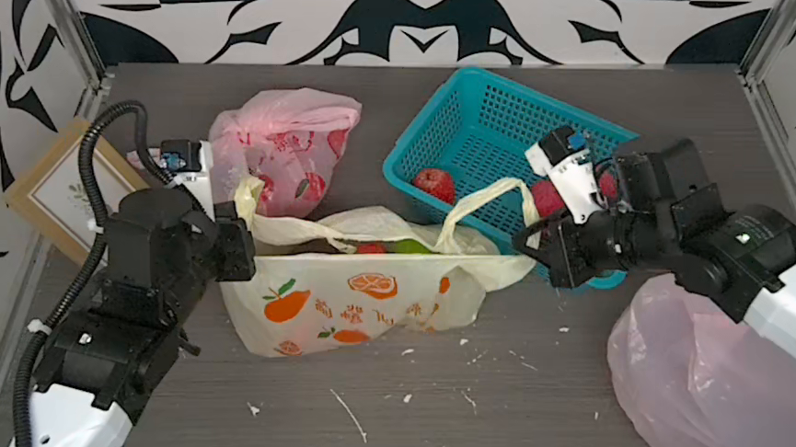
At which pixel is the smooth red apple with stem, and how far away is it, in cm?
(430, 180), 100.9 cm
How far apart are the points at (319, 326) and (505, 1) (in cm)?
63.4
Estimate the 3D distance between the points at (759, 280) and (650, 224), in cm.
12.0
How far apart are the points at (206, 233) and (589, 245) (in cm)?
36.1
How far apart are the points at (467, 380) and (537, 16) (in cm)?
62.4
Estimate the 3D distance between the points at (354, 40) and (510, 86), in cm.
30.9
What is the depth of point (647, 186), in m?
0.587
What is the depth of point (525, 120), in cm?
108.4
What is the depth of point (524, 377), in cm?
90.1
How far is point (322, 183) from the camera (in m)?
1.000
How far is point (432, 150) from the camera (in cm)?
106.5
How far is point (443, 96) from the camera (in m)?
1.058
